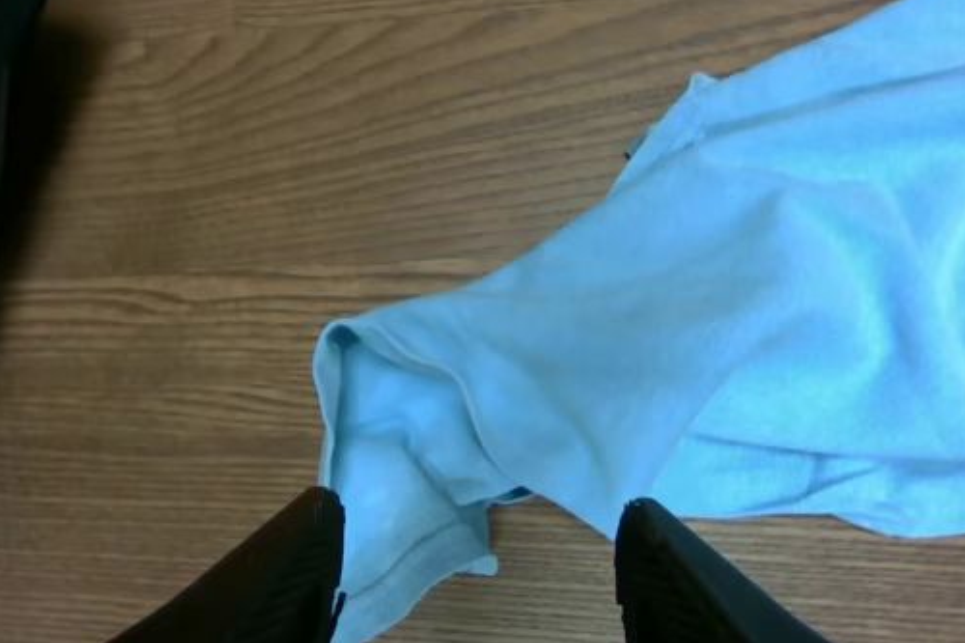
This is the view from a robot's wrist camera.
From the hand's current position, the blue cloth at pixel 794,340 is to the right.
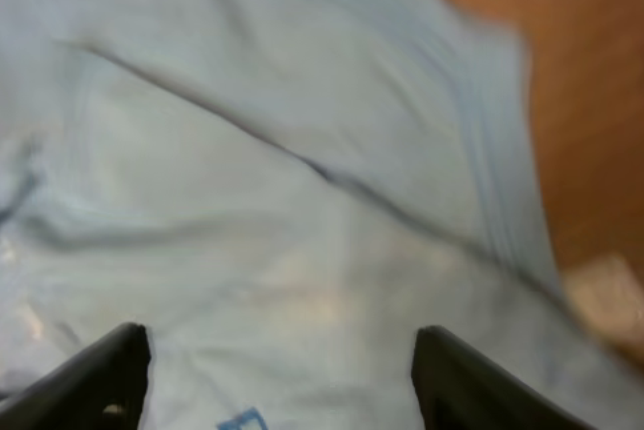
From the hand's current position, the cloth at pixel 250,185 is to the left.
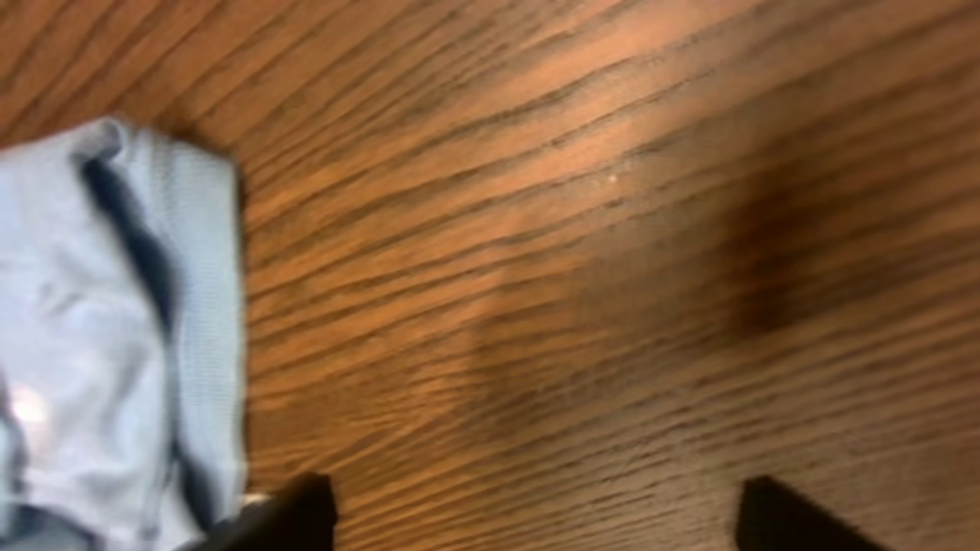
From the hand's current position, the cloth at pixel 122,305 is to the left.
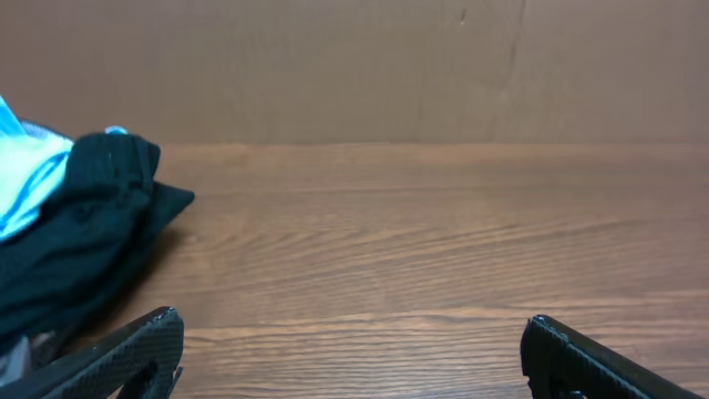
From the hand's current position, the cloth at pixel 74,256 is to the left.
